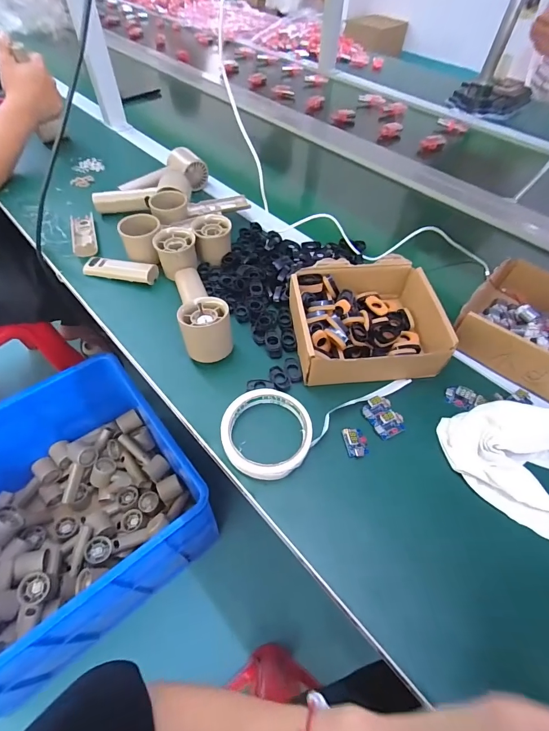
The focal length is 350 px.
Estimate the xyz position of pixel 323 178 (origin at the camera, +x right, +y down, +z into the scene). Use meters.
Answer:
(0.185, -0.701, 1.315)

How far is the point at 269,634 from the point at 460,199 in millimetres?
1218

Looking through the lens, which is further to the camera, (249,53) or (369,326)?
(249,53)

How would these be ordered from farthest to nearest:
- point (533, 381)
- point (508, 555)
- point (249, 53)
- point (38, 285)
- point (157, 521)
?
point (249, 53), point (157, 521), point (38, 285), point (533, 381), point (508, 555)

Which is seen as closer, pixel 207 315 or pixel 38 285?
pixel 207 315

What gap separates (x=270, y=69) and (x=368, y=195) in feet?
1.62

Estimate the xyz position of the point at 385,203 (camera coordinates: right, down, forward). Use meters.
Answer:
(0.386, -0.564, 1.215)

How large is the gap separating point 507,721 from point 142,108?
2.30 m

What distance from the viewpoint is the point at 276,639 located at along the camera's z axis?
2.652 ft

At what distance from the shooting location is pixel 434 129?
88.5 cm

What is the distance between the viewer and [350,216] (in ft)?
4.37

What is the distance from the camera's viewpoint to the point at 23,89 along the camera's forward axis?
0.63 m

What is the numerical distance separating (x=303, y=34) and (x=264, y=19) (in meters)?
0.25

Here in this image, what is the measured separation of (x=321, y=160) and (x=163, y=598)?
145.4 centimetres

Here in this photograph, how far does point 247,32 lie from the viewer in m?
1.22

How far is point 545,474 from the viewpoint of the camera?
13.57 inches

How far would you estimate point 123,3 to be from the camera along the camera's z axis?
1.45 meters

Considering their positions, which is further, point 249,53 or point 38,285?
point 249,53

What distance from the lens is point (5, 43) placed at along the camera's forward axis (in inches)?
24.00

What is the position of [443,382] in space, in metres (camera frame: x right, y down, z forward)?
(0.201, 0.020, 0.416)

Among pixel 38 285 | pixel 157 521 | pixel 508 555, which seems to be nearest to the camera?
pixel 508 555

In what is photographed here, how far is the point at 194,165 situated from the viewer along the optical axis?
62.0 cm

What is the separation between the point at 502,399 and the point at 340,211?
3.745ft
